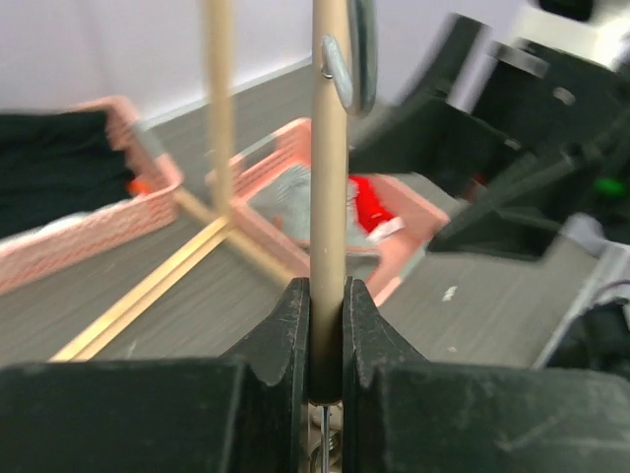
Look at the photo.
Question: How far into the scene is the spot at (420, 50), counting from the camera?
Answer: Relative to the camera, the spot at (420, 50) sits at a depth of 33.3 inches.

Question: How far away from the viewer does the spot at (372, 245) sit?
Answer: The spot at (372, 245) has a depth from the camera of 24.0 inches.

Question: Distance of the spot at (610, 362) from camera < 27 inches? Answer yes or no.
Answer: yes

